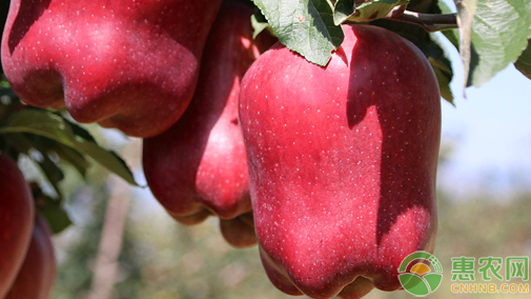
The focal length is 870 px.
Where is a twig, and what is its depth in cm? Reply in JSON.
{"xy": [427, 20], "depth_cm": 34.5}
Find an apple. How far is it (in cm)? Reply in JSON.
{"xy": [115, 13], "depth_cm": 36.0}
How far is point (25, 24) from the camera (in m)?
0.37
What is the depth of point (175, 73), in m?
0.38
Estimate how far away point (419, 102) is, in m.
0.34
